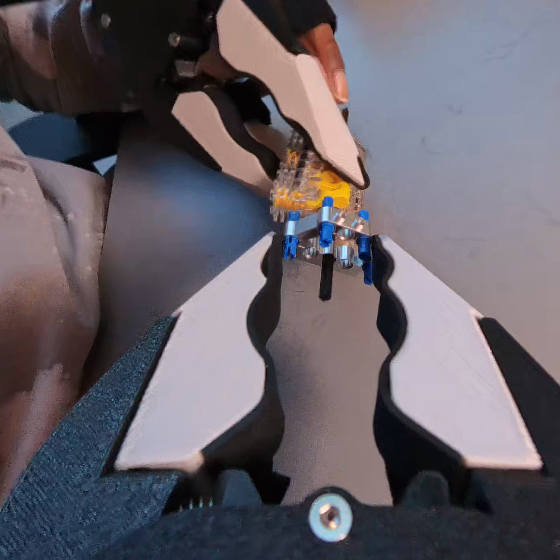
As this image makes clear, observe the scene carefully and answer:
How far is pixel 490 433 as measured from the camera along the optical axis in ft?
0.205

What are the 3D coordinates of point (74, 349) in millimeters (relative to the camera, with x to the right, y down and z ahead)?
(-121, 42, 246)

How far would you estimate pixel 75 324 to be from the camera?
247 mm

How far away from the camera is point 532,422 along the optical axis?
0.063 meters

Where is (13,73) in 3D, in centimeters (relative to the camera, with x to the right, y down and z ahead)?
(-22.5, -17.9, 36.0)

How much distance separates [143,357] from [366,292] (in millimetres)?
156

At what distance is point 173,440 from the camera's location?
0.226ft

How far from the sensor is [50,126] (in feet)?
1.570

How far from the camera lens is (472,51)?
0.872 ft

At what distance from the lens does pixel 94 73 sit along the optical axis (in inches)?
13.45

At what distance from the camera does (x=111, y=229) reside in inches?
12.42

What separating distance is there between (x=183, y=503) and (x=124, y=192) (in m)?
0.307

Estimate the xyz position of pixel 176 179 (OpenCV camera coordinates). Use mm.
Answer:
(-80, -81, 316)

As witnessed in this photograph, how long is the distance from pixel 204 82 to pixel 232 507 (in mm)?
215

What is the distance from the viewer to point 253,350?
0.282 feet
